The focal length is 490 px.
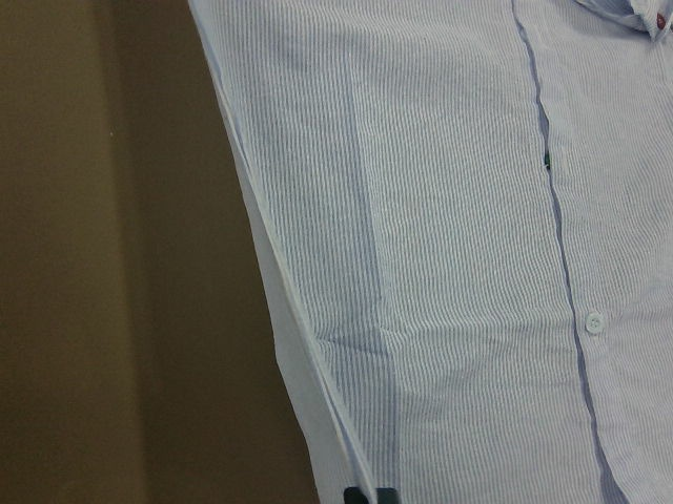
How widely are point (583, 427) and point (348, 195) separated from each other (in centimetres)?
18.9

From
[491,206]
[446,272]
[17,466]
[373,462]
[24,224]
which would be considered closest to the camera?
[17,466]

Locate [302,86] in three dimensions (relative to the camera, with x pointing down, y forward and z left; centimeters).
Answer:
(-8.9, 25.9, 1.8)

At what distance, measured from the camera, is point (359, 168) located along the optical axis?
26.3 cm

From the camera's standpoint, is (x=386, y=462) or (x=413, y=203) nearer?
(x=386, y=462)

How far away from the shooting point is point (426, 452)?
24.7 centimetres

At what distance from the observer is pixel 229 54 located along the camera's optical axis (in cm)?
25.3

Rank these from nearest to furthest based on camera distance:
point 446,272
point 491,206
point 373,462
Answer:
point 373,462 < point 446,272 < point 491,206

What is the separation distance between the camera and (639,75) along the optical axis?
1.214ft

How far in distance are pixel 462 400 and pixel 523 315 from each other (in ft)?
0.21

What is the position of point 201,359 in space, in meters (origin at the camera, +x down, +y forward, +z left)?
(0.048, 0.226, 0.063)

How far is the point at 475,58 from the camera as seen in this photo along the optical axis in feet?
1.01

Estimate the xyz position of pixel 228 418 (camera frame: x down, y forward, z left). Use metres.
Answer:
(0.075, 0.224, 0.050)

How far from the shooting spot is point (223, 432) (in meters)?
0.22

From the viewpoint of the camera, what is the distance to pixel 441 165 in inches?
11.29

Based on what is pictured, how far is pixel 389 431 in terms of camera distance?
0.24 m

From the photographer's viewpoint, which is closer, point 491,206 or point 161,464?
point 161,464

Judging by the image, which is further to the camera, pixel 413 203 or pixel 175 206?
pixel 413 203

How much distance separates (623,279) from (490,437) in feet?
0.47

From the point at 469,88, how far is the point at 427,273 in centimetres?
12.3

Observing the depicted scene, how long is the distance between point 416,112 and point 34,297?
0.717 feet

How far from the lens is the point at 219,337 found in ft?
0.76
